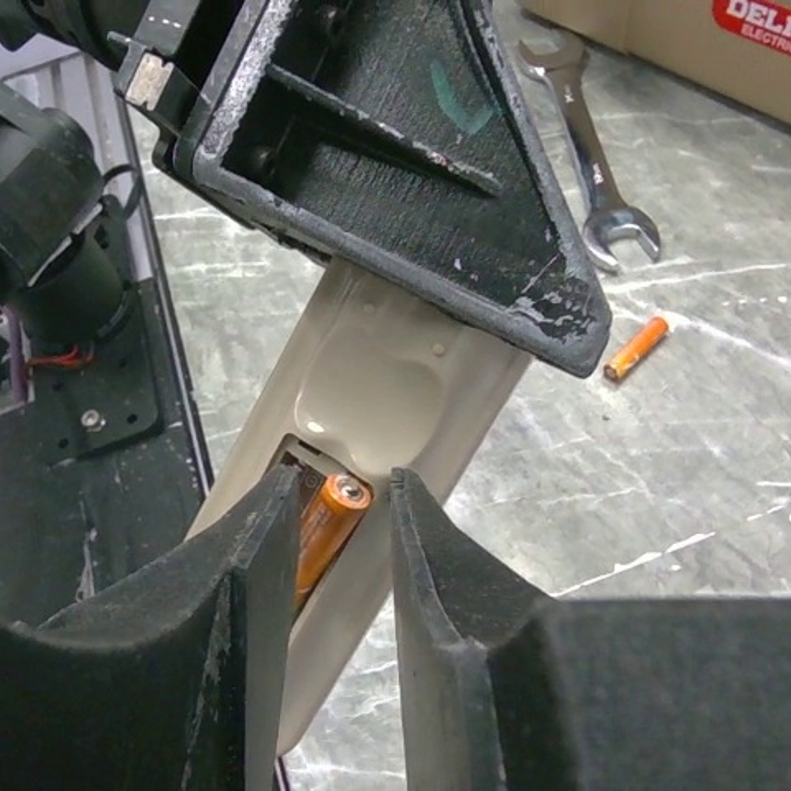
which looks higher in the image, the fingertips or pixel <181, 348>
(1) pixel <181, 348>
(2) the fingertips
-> (1)
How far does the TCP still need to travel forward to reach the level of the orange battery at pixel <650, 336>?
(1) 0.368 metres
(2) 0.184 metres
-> (2)
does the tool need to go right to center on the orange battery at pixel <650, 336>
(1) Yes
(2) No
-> (1)
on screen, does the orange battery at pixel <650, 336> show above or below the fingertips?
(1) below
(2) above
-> (2)
